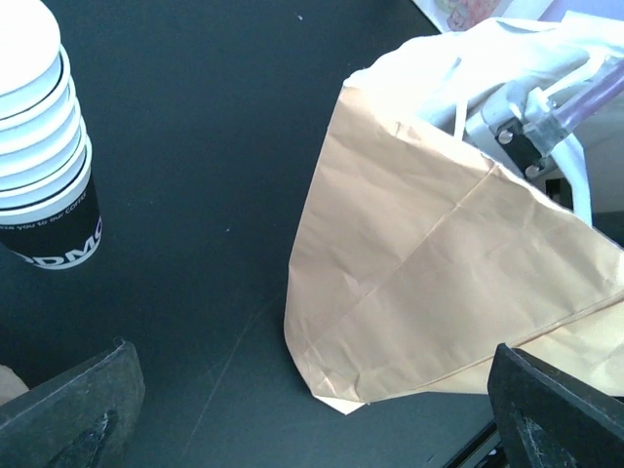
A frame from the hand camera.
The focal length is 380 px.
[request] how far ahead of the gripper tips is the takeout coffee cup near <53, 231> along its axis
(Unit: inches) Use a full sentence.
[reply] The remaining forward travel before the fingers are even with the takeout coffee cup near <53, 231> is 6.1 in.
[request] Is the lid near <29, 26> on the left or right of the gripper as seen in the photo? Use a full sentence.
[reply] Measured against the claw, the lid near <29, 26> lies left.
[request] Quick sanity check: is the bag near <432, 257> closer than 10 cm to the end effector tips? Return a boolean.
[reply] True
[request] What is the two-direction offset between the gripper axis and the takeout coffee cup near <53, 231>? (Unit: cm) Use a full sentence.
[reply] Aligning the claw with the takeout coffee cup near <53, 231> in the end effector's frame takes 17.7 cm left and 3.5 cm down.
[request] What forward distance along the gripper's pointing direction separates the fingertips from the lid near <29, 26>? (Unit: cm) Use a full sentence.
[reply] Measured along the approach axis, the fingertips are short of the lid near <29, 26> by 13.1 cm.
